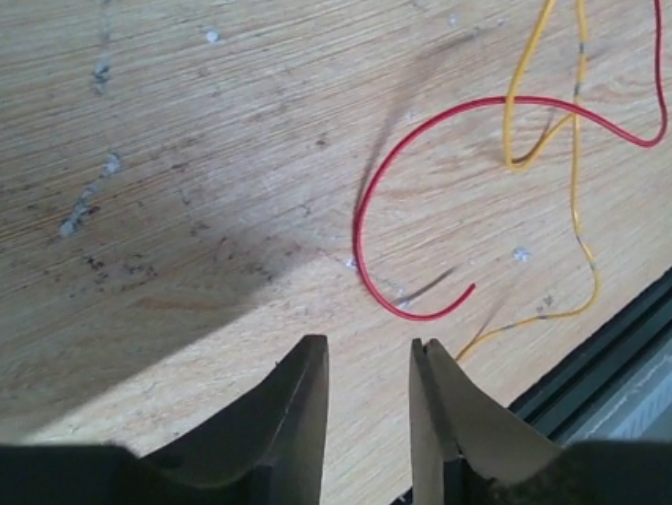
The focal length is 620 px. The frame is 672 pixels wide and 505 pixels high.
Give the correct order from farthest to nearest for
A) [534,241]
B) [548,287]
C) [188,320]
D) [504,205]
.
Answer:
1. [548,287]
2. [534,241]
3. [504,205]
4. [188,320]

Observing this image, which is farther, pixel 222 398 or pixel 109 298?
pixel 222 398

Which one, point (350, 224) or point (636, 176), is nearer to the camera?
point (350, 224)

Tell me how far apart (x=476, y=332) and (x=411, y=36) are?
0.387 feet

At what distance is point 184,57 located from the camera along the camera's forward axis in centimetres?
12.9

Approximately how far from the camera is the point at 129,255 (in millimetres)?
136

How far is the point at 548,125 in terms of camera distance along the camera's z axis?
0.22 meters

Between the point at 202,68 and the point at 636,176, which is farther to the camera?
the point at 636,176

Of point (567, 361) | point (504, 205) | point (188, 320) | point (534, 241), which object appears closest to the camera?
point (188, 320)

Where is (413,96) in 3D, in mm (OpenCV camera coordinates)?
(22, -43, 173)

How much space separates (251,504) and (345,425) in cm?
14.0

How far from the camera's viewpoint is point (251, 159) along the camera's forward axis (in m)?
0.15

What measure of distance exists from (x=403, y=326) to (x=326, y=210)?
0.06 m

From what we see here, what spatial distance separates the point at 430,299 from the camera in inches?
8.26

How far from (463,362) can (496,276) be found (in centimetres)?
3.6

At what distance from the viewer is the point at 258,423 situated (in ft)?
0.29

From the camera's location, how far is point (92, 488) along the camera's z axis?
0.127 ft

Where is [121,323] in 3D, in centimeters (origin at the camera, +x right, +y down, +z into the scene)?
(-4.8, 1.6, 14.0)

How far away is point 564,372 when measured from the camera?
29.8 centimetres

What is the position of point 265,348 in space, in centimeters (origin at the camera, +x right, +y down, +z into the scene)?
(-1.9, 2.6, 16.9)

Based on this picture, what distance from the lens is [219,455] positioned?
0.250ft

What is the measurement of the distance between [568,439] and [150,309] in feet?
0.89

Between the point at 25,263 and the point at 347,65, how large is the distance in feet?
0.28
